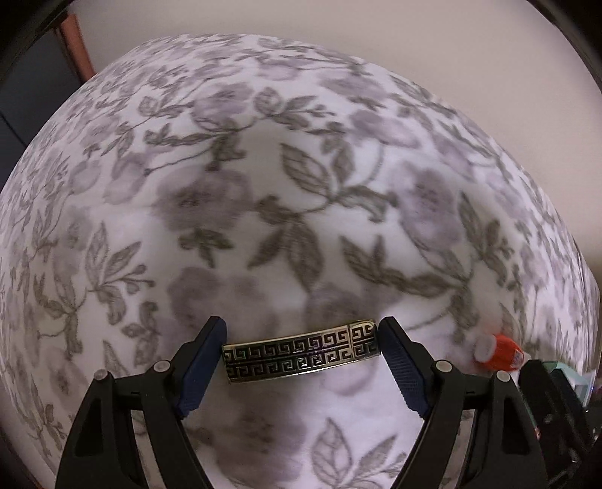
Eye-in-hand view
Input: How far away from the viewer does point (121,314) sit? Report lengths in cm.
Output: 11.4
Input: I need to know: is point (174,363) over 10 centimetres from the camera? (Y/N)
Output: N.
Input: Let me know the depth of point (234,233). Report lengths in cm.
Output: 13.5
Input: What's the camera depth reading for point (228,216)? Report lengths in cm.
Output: 13.8
